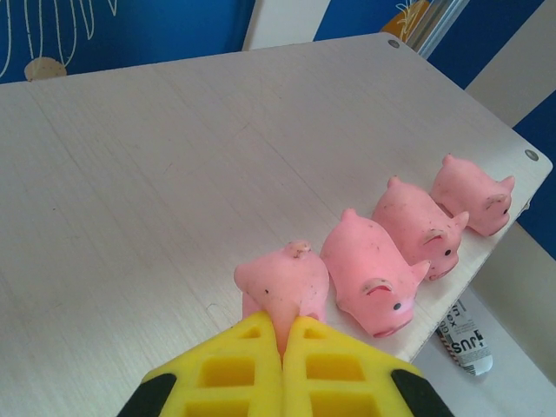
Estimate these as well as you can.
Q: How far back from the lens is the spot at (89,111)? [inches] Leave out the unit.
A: 6.1
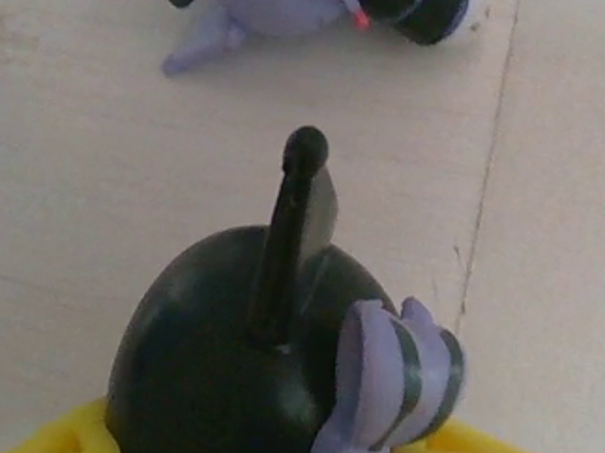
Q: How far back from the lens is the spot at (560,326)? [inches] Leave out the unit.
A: 7.5
